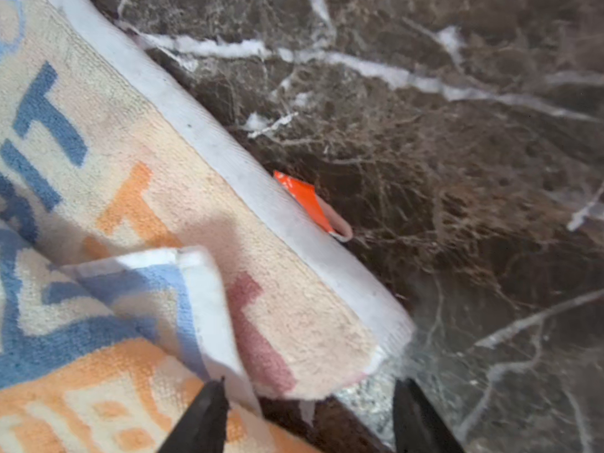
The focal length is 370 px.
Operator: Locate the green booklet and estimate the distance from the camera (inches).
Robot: I don't see any green booklet in this image.
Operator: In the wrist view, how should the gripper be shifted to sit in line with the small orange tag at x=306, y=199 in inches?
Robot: right by 0.0 in / up by 1.0 in
